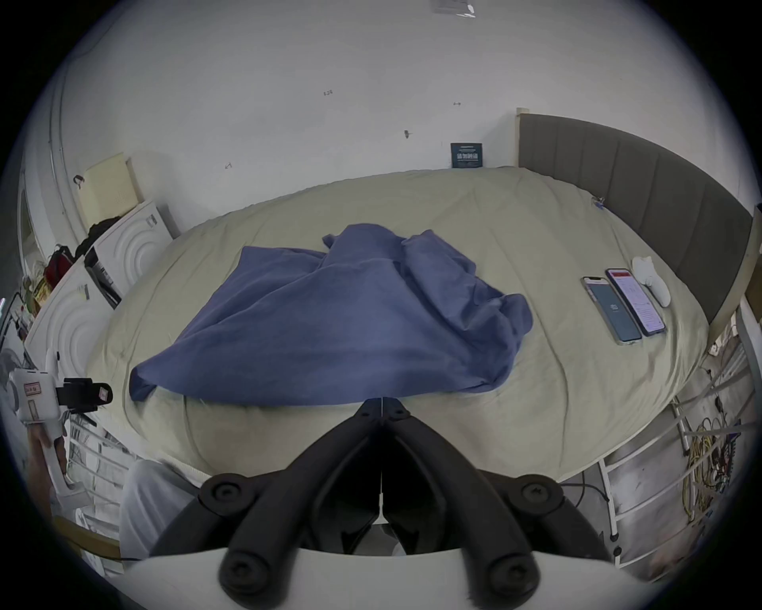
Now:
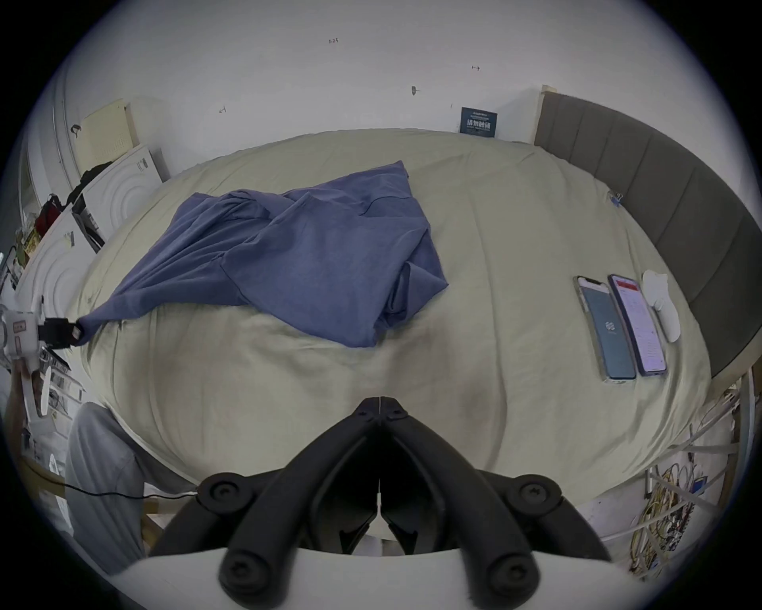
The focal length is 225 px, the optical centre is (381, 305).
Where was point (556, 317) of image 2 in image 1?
[576, 309]
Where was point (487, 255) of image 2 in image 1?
[520, 275]
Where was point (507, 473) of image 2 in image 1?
[578, 412]
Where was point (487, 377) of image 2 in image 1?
[547, 355]
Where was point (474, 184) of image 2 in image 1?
[490, 220]
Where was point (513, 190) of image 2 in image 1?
[519, 219]
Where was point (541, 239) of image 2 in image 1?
[551, 255]
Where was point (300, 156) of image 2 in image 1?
[326, 208]
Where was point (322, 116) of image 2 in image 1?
[326, 168]
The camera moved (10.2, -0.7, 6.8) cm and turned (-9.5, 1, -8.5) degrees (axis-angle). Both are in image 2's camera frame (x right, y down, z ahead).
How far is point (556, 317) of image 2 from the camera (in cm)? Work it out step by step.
In image 1: (576, 309)
Lens distortion: too large to triangulate
Depth ~ 19.5 cm
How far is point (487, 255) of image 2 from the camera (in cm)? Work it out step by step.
In image 1: (520, 275)
Lens distortion: too large to triangulate
Depth ~ 24.8 cm
